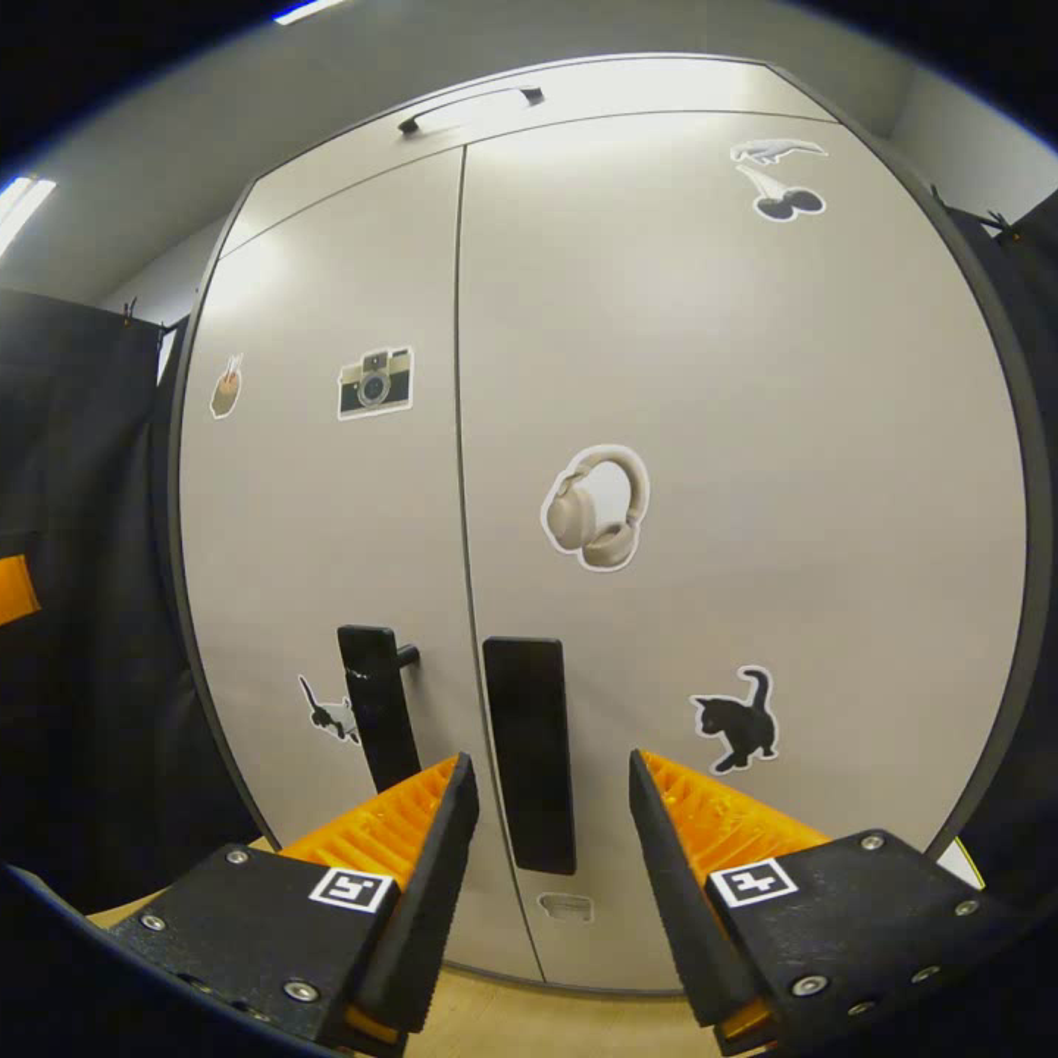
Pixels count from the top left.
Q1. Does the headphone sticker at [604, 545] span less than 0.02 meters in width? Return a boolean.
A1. False

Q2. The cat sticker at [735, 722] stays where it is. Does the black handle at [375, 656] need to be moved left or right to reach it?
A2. Right.

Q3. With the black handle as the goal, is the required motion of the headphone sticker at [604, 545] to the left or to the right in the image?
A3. Left.

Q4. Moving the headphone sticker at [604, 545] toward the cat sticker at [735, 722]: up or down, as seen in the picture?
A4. Down.

